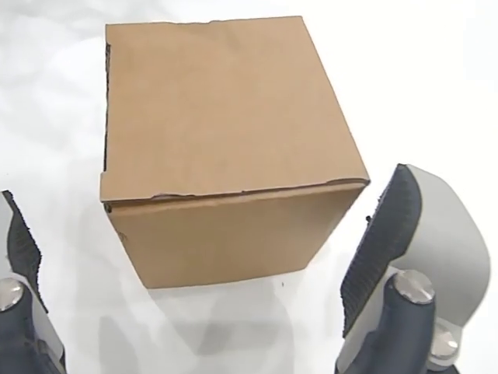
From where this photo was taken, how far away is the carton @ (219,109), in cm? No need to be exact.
About 13 cm.
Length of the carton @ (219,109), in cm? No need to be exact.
About 11 cm.
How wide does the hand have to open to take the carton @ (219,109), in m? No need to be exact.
About 0.08 m.
